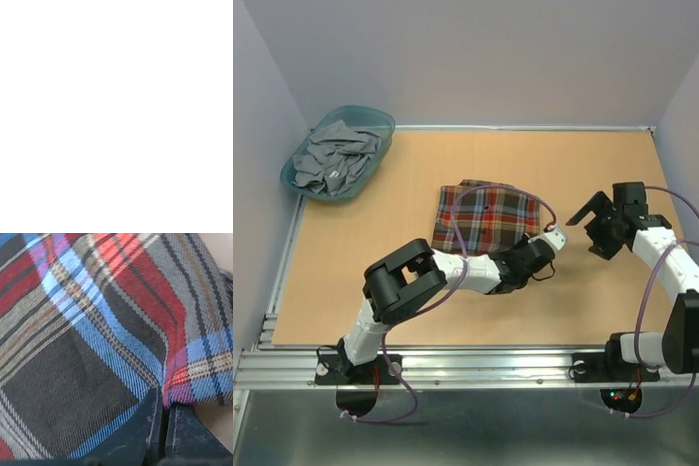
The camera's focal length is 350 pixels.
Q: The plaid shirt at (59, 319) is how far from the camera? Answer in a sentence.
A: Its depth is about 17.3 cm.
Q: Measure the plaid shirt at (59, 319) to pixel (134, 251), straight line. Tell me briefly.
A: Around 5.3 cm.
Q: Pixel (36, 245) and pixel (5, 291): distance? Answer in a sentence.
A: They're about 3.0 cm apart.
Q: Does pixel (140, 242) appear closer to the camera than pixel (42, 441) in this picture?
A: yep
